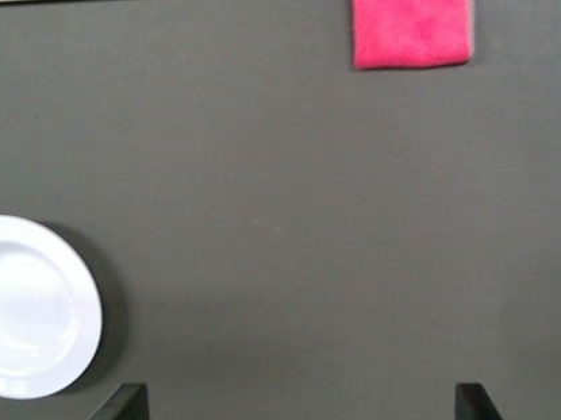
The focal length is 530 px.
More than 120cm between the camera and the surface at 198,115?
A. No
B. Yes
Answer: A.
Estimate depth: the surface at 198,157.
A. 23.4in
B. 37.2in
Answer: A.
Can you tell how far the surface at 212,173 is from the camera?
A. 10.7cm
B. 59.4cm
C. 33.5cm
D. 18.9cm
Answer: B.
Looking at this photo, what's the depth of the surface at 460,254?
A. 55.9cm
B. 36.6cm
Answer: A.
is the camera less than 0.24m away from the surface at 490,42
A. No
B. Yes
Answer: A.
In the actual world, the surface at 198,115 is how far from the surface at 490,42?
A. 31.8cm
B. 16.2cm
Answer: A.
